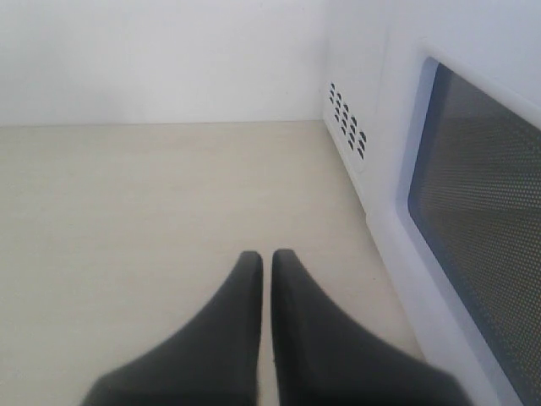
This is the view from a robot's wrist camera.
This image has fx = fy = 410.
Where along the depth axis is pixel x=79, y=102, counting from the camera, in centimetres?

Approx. 63 centimetres

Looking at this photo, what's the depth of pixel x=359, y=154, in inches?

Approx. 17 inches

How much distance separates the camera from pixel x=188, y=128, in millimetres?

Approx. 658 millimetres

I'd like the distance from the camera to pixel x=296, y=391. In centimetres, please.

Approx. 6 centimetres

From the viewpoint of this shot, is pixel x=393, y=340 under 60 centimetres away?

Yes

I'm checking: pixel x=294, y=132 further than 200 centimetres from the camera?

No

